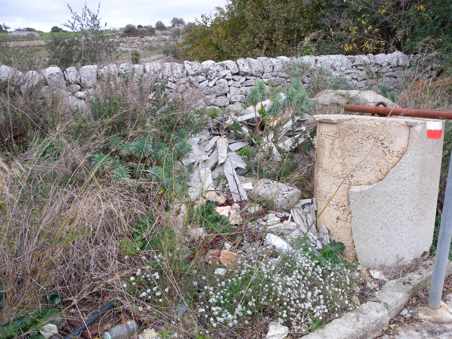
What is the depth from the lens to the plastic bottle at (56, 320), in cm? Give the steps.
Opposite edges: (51, 314), (64, 324)
Real size parallel to the image plane ~ 9.6 cm
Size in the image = sqrt((64 - 51)**2 + (324 - 314)**2) = 16 px
Focal length ~ 370 px
Distance = focal length * real size / size in the image = 370 * 9.6 / 16 = 222.0 cm
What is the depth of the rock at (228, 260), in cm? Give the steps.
Opposite edges: (228, 250), (228, 269)
Real size parallel to the image plane ~ 13.4 cm
Size in the image = 269 - 250 = 19 px
Distance = focal length * real size / size in the image = 370 * 13.4 / 19 = 260.9 cm
